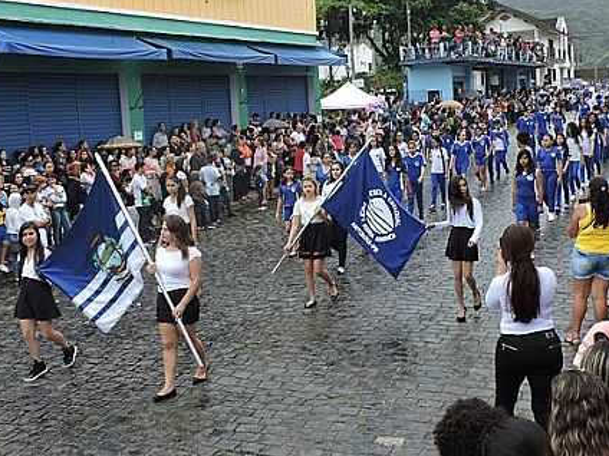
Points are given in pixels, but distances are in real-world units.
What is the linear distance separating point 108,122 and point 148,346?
14.0 metres

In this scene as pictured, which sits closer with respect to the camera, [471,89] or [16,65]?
[16,65]

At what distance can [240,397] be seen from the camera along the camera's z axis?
7430mm

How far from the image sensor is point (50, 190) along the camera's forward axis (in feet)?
50.7

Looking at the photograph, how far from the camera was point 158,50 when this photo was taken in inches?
850

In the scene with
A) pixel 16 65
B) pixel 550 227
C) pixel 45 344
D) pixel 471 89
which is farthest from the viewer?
pixel 471 89

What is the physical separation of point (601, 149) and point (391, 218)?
16.2m

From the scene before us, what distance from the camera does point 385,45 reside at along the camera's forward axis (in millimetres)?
55500

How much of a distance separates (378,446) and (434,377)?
158cm

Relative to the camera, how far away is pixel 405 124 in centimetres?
3231

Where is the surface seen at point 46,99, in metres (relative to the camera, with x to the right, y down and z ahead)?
(-6.24, -3.12, 20.24)

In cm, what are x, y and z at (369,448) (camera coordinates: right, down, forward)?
(48, 160, 618)

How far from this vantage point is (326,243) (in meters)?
10.4

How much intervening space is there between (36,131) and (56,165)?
2.35m

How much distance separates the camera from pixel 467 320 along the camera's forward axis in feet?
31.0

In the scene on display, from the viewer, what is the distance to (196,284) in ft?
24.5

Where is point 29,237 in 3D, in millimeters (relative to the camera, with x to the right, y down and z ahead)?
(-2634, 87, 8055)

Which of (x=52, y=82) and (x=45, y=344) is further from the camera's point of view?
(x=52, y=82)

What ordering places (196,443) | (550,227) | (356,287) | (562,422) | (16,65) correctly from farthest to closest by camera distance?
(16,65), (550,227), (356,287), (196,443), (562,422)

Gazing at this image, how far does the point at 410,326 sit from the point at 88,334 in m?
3.72

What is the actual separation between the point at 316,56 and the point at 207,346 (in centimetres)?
2307

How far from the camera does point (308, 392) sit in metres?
7.49

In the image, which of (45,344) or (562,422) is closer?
(562,422)
